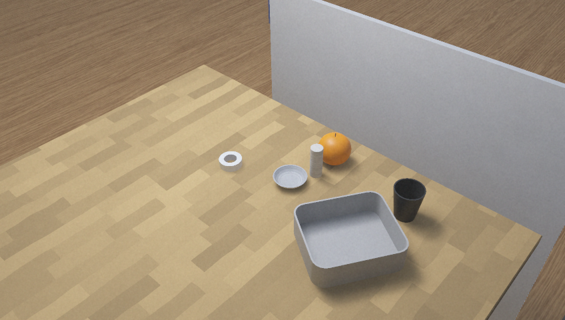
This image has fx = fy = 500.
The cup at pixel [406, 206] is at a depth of 41.4 in.
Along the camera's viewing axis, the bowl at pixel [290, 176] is 47.4 in out.
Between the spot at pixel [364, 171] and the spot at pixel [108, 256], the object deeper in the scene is the spot at pixel [364, 171].
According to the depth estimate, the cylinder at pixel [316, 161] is 46.0 in from the camera.
